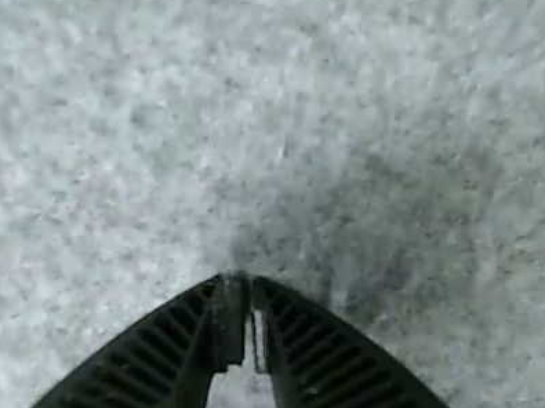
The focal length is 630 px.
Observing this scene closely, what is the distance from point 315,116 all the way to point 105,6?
38mm

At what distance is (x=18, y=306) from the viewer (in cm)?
12.1

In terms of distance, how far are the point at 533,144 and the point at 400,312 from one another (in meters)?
0.04

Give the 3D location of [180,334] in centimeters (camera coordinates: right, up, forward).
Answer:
(-1.6, -2.2, 10.8)

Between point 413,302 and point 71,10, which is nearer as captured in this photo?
point 71,10

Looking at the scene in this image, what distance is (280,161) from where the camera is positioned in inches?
4.34

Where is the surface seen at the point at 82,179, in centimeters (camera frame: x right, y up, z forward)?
(-3.4, 0.4, 11.1)

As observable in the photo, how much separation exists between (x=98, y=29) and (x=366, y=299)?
0.228 feet

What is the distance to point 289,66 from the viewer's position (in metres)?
0.10

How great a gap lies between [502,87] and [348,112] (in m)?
0.03

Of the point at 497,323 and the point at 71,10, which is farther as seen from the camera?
the point at 497,323

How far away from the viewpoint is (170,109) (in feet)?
0.35

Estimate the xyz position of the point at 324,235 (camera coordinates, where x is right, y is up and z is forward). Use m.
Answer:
(0.010, -0.006, 0.117)

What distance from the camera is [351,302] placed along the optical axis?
0.12m

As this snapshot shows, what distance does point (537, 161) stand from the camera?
0.11m

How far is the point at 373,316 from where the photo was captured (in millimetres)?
125

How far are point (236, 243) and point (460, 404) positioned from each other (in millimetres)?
61

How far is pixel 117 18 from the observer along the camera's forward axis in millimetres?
99

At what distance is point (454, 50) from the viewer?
0.10 metres

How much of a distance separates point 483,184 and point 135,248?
0.07 meters
